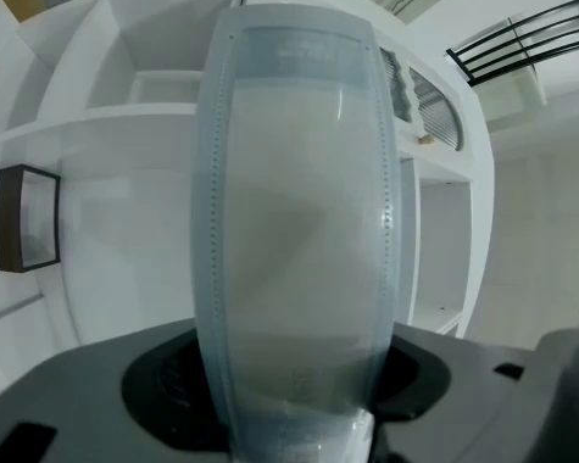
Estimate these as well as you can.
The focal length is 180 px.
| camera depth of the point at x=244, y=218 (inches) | 2 |
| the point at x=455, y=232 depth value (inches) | 18 |
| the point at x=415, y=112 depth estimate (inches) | 11 |
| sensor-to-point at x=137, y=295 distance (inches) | 13 |
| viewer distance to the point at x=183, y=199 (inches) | 14 |
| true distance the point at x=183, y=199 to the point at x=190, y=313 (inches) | 10 |
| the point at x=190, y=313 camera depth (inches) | 15 |
